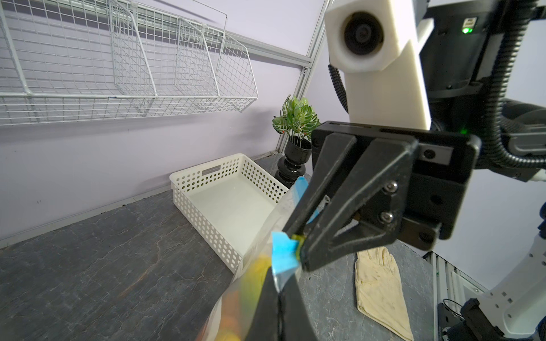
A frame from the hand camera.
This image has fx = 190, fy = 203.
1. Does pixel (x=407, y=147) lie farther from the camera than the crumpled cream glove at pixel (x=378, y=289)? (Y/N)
N
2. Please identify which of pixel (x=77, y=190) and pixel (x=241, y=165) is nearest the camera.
pixel (x=77, y=190)
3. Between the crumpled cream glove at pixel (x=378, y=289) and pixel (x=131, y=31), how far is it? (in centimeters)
74.9 cm
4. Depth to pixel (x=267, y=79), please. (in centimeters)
67.8 cm
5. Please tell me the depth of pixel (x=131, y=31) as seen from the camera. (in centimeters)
33.3 cm
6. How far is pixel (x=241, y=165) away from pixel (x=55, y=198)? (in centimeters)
42.9 cm
